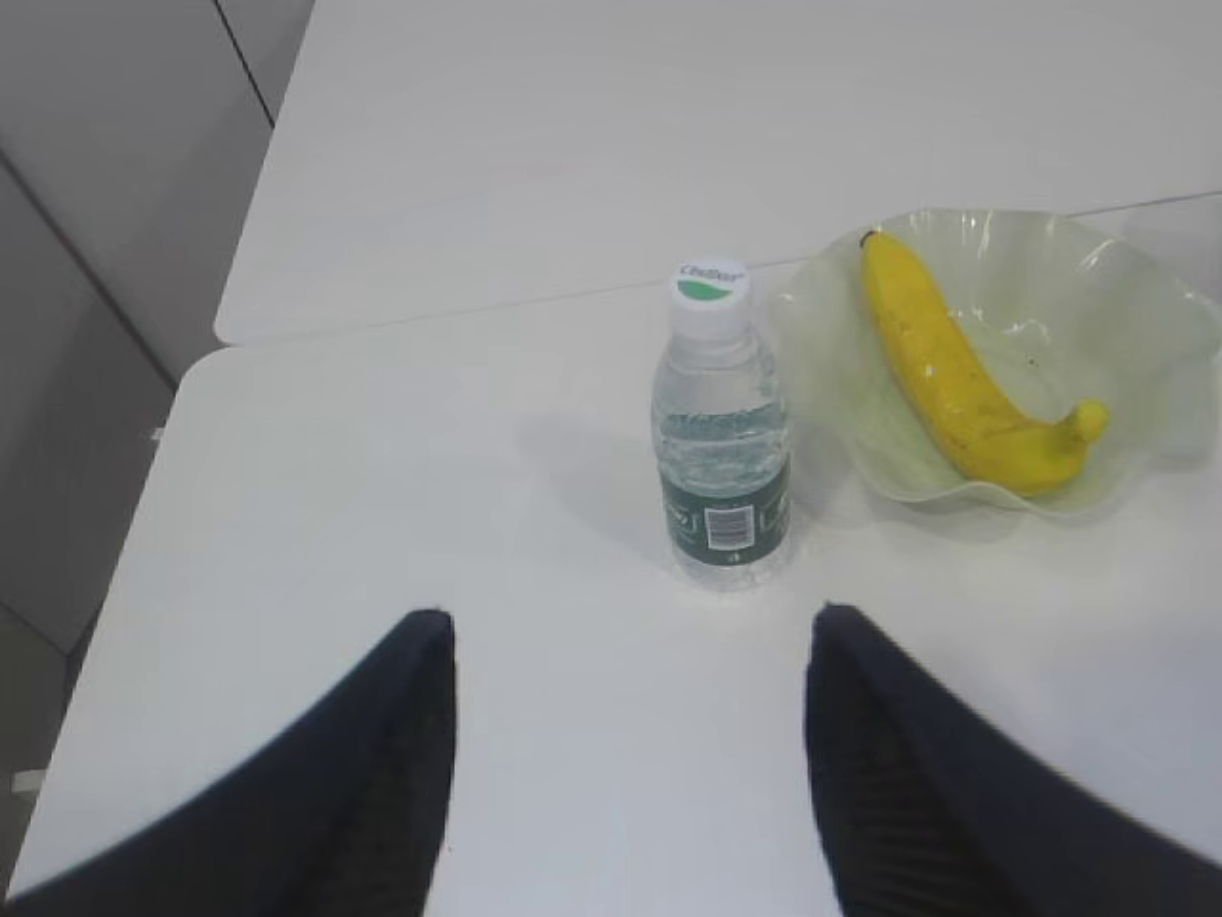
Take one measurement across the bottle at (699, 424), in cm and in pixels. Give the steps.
Actual size ≈ 5.4 cm
Endpoints: (653, 424), (785, 424)
Size in pixels = 785 - 653 = 132 px
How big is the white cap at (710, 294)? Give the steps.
Actual size ≈ 3.0 cm
Endpoints: (710, 258), (710, 341)
Size in pixels = 341 - 258 = 83 px
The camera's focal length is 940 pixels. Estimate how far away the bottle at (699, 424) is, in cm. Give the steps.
Distance = focal length * actual size / size in pixels = 940 * 5.4 / 132 = 38.5 cm
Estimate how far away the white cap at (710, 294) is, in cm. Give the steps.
Distance = focal length * actual size / size in pixels = 940 * 3.0 / 83 = 34.0 cm
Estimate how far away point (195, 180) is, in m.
1.20
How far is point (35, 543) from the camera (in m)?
1.20
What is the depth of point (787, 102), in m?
0.72
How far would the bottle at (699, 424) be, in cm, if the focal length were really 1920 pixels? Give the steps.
Distance = focal length * actual size / size in pixels = 1920 * 5.4 / 132 = 78.5 cm
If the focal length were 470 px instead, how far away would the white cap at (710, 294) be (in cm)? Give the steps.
Distance = focal length * actual size / size in pixels = 470 * 3.0 / 83 = 17.0 cm
